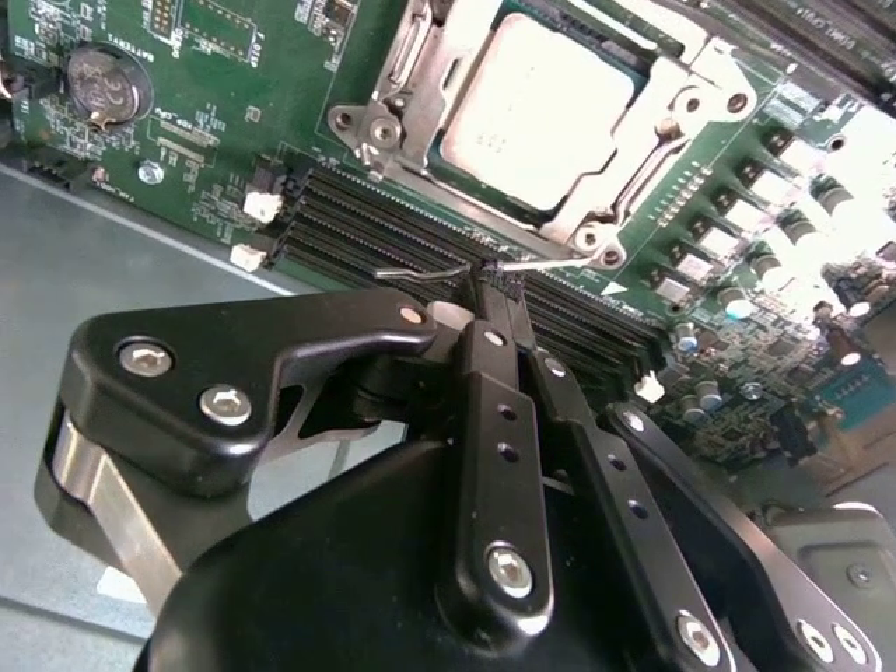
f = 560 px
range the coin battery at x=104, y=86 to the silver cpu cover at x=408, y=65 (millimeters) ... 90
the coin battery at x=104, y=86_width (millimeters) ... 25
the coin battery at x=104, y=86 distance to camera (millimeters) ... 158
